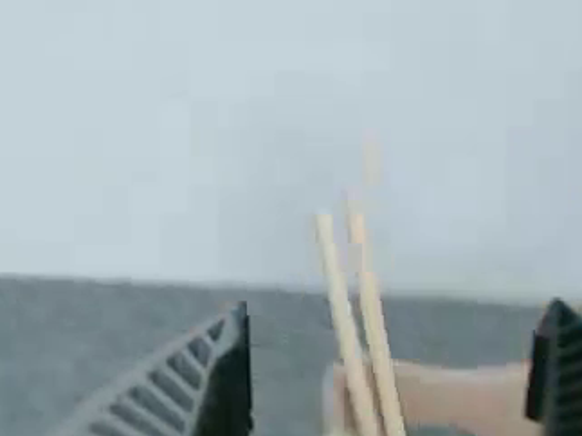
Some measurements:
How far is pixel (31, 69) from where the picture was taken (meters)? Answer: around 0.449 m
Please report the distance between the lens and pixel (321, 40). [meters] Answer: around 0.445 m
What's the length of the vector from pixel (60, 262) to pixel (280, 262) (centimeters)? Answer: around 13.9 cm
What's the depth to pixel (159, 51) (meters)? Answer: around 0.446 m
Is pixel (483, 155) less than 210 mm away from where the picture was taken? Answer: no
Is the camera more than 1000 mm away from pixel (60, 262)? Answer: no
